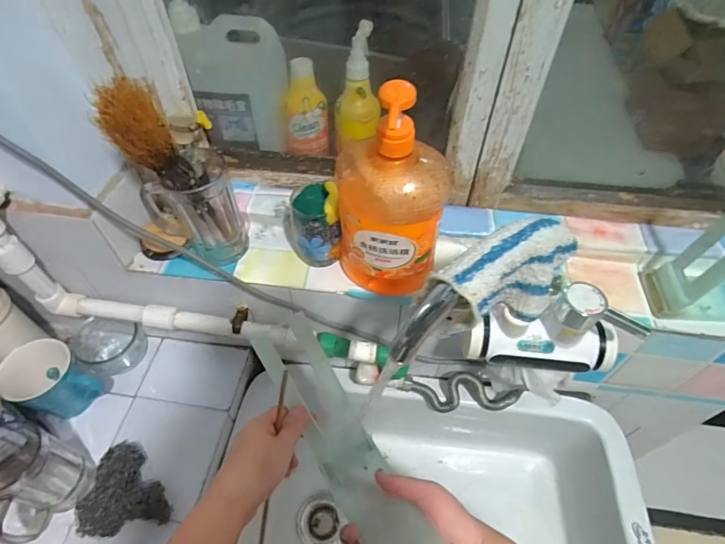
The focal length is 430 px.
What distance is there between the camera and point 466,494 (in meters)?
0.781

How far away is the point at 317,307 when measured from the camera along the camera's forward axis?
60.6 centimetres

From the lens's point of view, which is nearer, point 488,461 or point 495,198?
point 495,198

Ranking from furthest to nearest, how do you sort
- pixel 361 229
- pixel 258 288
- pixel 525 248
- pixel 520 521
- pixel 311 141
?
pixel 520 521 > pixel 311 141 > pixel 258 288 > pixel 361 229 > pixel 525 248

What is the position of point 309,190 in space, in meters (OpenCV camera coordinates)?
(-0.066, -0.100, 0.531)

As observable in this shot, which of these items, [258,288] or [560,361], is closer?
[560,361]

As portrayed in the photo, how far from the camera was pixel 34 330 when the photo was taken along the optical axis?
0.641 meters

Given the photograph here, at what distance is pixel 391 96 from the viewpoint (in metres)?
0.360

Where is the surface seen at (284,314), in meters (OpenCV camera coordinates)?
(-0.113, 0.062, 0.623)

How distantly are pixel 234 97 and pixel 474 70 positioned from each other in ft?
1.059

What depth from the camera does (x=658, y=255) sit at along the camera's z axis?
22.59 inches

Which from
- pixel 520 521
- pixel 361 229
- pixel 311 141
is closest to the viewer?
pixel 361 229

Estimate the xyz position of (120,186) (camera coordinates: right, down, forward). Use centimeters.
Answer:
(-30.9, -10.9, 54.8)

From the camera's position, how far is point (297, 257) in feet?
1.975

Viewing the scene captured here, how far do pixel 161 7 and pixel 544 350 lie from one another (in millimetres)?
583

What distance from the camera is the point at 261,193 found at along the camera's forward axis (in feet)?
2.048

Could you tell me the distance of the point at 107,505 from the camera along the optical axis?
533 mm

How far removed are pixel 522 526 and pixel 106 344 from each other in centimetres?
77.4

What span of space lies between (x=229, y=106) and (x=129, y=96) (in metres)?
0.217

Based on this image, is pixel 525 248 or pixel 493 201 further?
pixel 493 201

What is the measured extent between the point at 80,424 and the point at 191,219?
1.243 feet

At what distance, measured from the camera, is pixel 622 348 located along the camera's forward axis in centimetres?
60.4

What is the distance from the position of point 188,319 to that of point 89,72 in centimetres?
32.1
